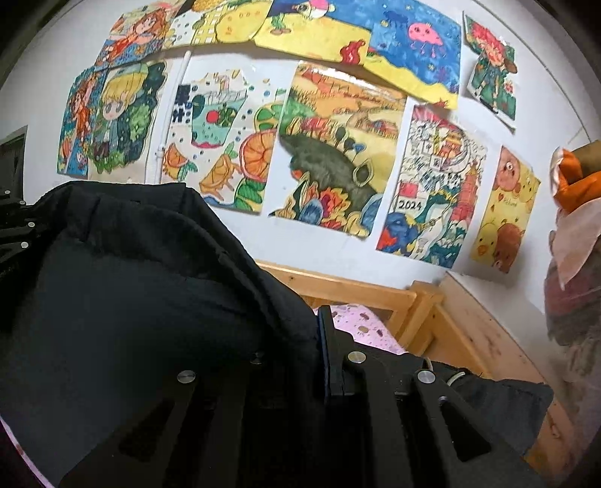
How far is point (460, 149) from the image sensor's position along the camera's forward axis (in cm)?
43.2

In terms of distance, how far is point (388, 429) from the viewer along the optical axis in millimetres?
43

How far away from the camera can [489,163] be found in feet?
1.43

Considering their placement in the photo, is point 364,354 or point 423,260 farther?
point 423,260

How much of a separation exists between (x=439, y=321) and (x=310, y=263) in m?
0.35

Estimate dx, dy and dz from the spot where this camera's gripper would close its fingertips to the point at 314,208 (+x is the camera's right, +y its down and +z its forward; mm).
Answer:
(27, -137, 376)

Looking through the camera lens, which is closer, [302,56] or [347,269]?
[302,56]

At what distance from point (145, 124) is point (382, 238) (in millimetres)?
659

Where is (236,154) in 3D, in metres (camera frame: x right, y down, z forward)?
(-0.141, -0.216, 0.454)

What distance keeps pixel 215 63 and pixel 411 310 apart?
759 mm

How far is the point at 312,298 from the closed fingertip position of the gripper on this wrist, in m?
0.39

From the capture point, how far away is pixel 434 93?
0.38 meters

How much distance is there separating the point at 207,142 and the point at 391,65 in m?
0.45

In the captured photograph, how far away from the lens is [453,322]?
43.1cm

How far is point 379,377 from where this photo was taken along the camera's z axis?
64 millimetres

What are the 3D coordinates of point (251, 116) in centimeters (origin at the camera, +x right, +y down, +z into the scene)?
(-10.6, -29.2, 42.1)

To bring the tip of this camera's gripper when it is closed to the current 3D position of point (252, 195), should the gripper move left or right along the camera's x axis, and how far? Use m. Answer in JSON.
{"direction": "left", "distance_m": 0.109}

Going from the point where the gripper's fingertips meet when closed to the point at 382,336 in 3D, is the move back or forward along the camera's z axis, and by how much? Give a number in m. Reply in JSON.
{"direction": "forward", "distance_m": 0.234}

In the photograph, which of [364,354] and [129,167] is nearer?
[364,354]

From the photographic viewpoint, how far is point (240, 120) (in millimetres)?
424

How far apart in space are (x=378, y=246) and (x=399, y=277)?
0.11 m

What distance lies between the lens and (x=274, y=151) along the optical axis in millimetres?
453

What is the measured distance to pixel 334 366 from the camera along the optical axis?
0.07 m

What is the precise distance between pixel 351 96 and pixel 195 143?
35.8cm

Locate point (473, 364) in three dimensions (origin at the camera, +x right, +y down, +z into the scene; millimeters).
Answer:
(340, 219, 325)
